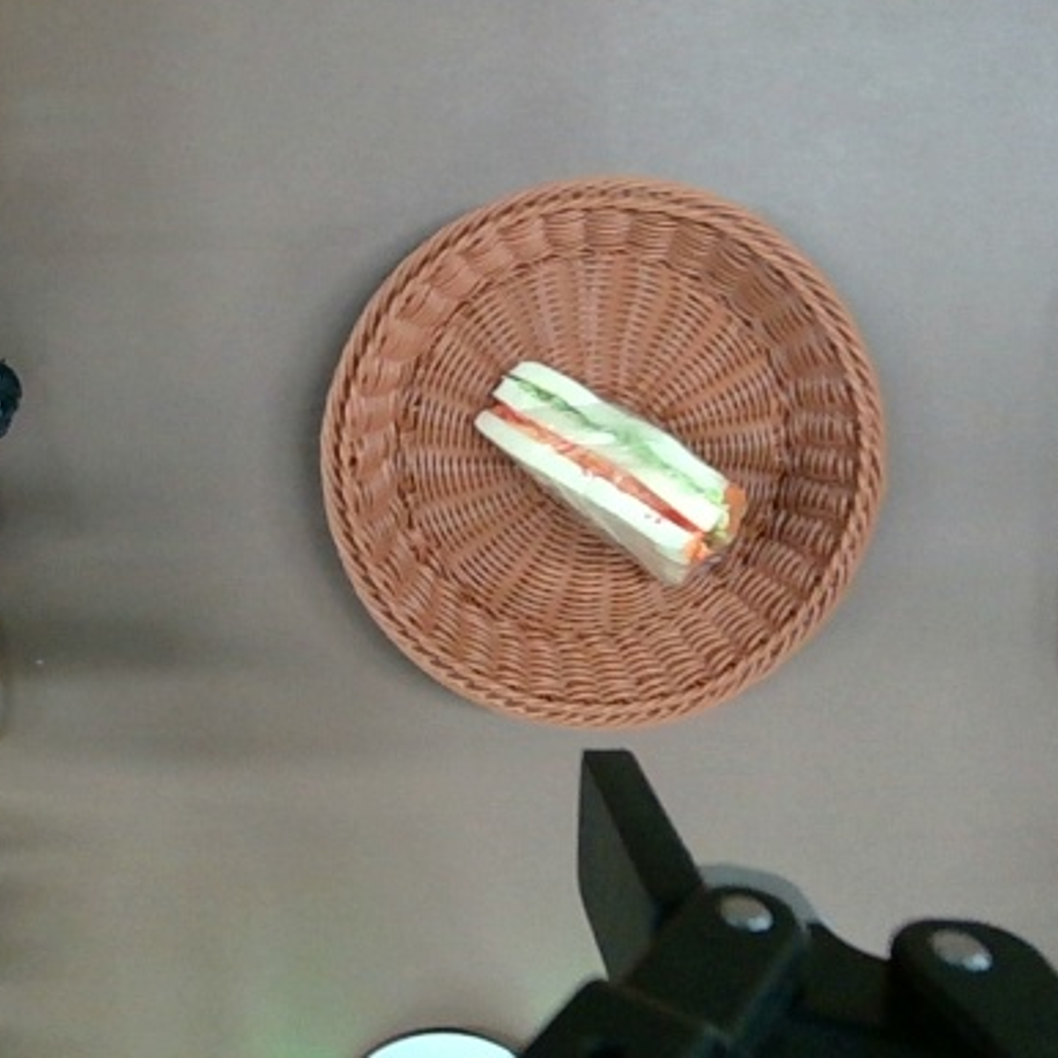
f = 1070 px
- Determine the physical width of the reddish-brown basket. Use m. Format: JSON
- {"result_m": 0.290}
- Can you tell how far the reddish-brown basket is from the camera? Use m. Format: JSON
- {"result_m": 0.581}
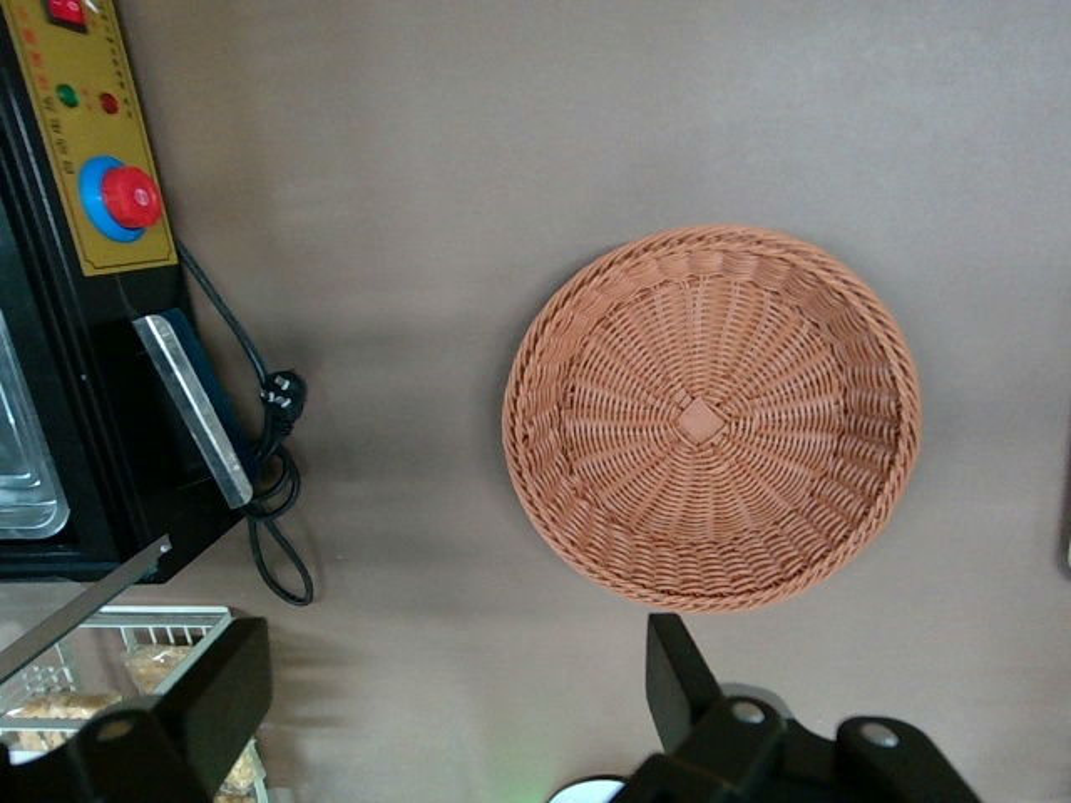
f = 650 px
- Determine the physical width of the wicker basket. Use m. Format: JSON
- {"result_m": 0.289}
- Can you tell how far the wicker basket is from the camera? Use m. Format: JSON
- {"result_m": 0.504}
